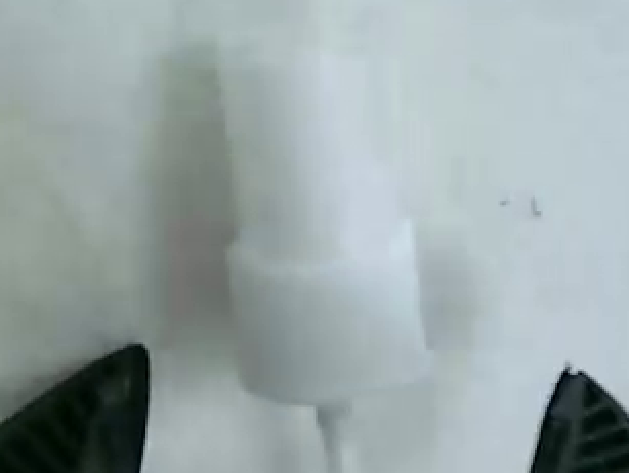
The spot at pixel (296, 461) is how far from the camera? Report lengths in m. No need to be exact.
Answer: 0.15 m
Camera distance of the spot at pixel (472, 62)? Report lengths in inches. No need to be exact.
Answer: 6 in
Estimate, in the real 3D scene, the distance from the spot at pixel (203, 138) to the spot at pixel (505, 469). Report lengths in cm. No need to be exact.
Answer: 8 cm
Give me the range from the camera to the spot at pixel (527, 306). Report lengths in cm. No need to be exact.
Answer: 16 cm
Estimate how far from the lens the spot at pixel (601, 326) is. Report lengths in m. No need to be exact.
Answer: 0.17 m
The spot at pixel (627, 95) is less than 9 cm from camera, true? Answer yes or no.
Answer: no
